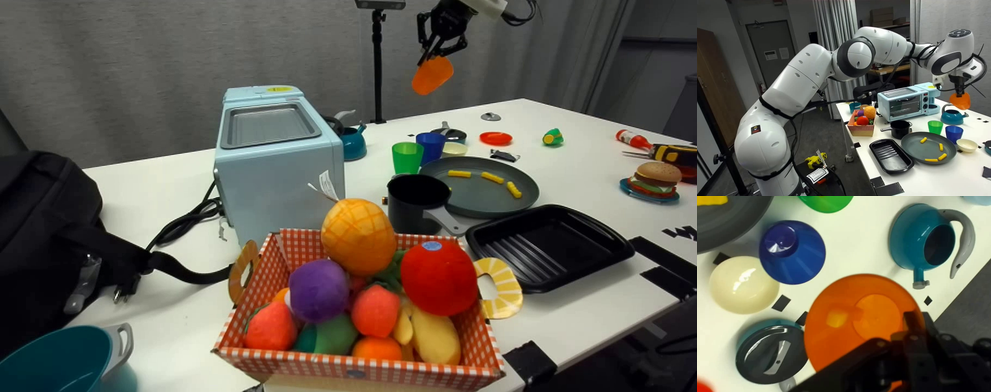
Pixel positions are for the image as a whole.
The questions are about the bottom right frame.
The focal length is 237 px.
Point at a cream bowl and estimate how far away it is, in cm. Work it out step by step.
Position in the image: (744, 285)
Edge pixels: (722, 262), (762, 310)
Size in the image = sqrt((762 - 722)^2 + (310 - 262)^2) = 62 px
Real size ≈ 8.2 cm
Depth = focal length * real size / size in the image = 237 * 8.2 / 62 = 31.3 cm
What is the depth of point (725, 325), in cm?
35.6
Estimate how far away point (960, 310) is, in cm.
114.5
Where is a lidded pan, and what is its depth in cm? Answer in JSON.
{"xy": [769, 353], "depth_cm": 39.7}
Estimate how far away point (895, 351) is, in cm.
12.4
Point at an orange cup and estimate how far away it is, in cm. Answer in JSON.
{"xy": [877, 315], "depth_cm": 18.0}
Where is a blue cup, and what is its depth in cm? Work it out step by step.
Position in the image: (793, 252)
Edge pixels: (786, 284), (797, 221)
Size in the image = sqrt((797 - 786)^2 + (284 - 221)^2) = 64 px
Real size ≈ 7.9 cm
Depth = focal length * real size / size in the image = 237 * 7.9 / 64 = 29.3 cm
